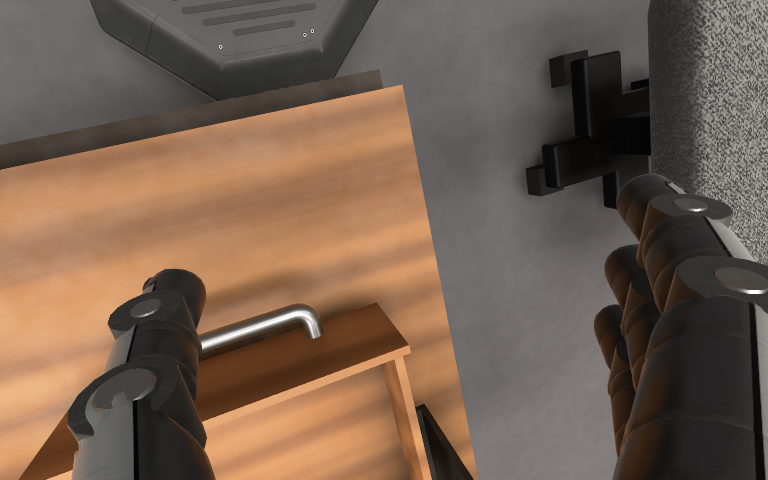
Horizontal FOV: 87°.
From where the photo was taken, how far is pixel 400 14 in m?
1.020

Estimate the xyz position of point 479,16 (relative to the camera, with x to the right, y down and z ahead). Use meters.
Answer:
(0.255, -0.596, 1.081)

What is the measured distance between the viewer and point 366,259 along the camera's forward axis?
0.344m

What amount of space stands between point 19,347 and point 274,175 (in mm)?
213

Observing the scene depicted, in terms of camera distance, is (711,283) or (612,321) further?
(612,321)

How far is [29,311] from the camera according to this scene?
0.280 metres

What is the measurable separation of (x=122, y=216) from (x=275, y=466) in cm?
22.9

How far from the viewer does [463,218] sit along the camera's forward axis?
1.198 meters

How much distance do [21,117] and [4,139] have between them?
58 mm

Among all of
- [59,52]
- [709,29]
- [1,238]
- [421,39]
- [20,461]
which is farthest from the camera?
[421,39]

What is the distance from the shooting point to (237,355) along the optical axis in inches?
11.92

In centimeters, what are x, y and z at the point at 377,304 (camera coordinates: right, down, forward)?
(-0.5, 5.3, 33.4)

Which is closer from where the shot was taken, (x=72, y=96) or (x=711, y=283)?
(x=711, y=283)

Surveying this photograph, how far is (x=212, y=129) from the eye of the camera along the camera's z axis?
28.9 centimetres

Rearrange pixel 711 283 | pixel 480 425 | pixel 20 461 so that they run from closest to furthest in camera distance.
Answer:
pixel 711 283 → pixel 20 461 → pixel 480 425

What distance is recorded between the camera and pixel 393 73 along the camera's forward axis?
1.047m

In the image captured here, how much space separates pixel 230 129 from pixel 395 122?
0.126 metres

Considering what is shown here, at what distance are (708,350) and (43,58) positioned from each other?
1145 millimetres

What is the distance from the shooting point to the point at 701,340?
56mm

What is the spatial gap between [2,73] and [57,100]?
0.099 m

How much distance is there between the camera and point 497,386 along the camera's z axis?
4.515 feet

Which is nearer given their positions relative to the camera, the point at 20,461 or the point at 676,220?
the point at 676,220

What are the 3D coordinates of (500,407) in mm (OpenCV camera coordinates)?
(403, 579, 1400)
